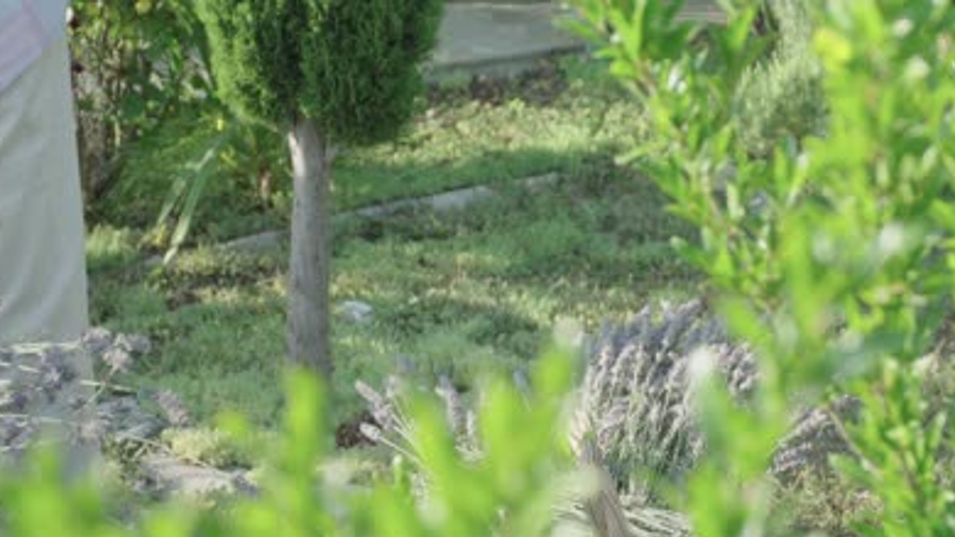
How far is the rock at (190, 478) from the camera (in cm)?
402.3
